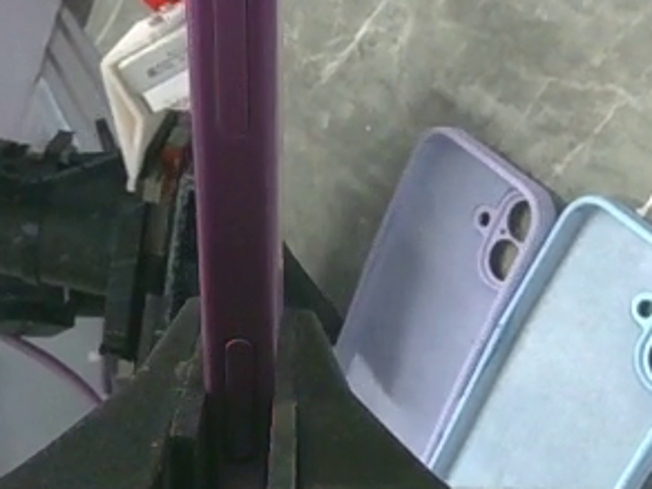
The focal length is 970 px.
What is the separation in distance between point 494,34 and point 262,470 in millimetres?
340

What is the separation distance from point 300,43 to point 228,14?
0.432m

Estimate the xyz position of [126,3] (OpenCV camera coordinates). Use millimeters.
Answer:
(-145, -174, 687)

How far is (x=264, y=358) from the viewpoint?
0.107 meters

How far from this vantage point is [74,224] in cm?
38.6

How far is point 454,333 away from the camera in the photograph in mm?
407

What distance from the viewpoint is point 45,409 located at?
2.446ft

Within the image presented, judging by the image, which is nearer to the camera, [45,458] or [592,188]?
[45,458]

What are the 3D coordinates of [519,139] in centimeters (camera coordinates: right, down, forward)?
(7.6, -4.2, 38.6)

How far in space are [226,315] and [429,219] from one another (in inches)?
12.74

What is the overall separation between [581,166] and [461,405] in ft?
0.348

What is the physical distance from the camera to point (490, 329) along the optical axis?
0.384 m

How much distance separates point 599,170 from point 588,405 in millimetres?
84

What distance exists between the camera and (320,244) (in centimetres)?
48.5

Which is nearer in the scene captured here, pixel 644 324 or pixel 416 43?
pixel 644 324

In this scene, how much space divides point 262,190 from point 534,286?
0.931 feet

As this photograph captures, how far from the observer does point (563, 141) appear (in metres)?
0.368

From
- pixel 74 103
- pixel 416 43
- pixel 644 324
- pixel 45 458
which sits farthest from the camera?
pixel 74 103

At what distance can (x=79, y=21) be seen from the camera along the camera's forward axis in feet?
2.486

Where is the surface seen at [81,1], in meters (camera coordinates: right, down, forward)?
(-0.198, -0.196, 0.765)

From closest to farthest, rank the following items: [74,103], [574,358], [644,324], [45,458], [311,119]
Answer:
[45,458] < [644,324] < [574,358] < [311,119] < [74,103]

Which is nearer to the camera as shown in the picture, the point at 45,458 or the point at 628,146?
the point at 45,458

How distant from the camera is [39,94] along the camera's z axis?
80.4 cm
